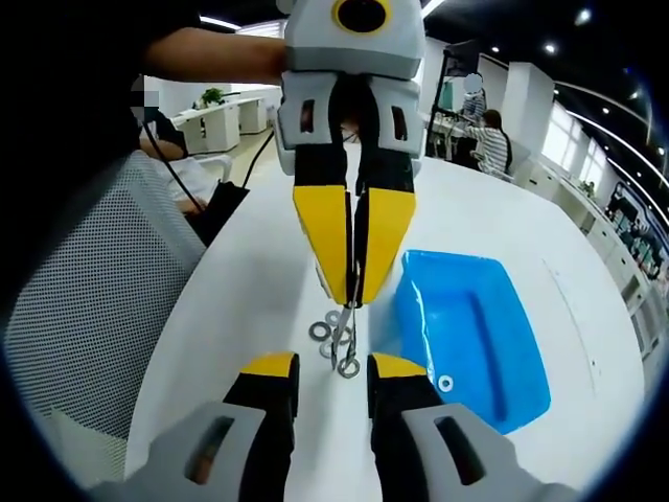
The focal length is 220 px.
If you measured from the camera, would the point at <335, 425> or the point at <250, 156> be closer?
The point at <335, 425>.
Looking at this photo, what's the depth of the point at <299, 286>, in mm?
Approx. 221 mm.
Find which of the point at <317, 81> and the point at <391, 398> lies farther from the camera.
The point at <317, 81>.
Farther one, the point at <454, 301> or the point at <326, 368>?
The point at <454, 301>.
